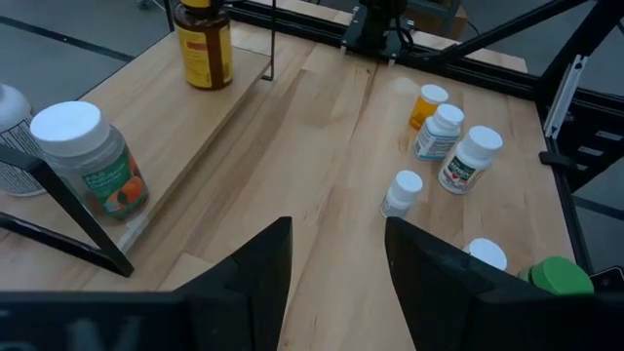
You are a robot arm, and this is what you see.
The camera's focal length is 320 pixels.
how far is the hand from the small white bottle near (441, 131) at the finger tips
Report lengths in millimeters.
406 mm, roughly.
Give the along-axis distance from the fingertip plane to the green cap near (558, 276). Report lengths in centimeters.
That'd be 14.9 cm.
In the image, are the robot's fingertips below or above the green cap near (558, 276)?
The robot's fingertips appear above the green cap near (558, 276) in the image.
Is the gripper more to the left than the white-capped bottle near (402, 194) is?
yes
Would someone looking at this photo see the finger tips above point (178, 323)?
Yes.
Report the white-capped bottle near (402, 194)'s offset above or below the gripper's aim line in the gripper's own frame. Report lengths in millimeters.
You'd move 94 mm down.
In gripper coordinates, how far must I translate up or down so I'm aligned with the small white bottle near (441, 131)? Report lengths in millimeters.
You'd move 37 mm down.
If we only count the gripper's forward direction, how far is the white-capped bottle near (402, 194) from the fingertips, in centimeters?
That'd be 25.9 cm.
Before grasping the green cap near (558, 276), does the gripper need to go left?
no
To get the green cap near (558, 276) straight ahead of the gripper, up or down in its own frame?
Shift down.
